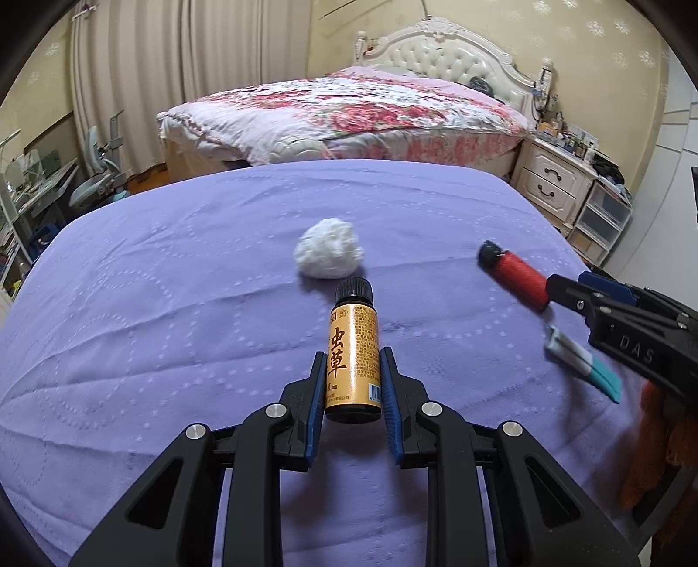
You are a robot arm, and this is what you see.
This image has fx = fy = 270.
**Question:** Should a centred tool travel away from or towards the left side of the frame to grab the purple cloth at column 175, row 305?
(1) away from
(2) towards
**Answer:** (2)

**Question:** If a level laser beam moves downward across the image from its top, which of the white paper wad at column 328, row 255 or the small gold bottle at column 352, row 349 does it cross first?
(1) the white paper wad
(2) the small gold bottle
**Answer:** (1)

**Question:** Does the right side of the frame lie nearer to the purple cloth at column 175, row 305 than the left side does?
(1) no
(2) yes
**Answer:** (1)

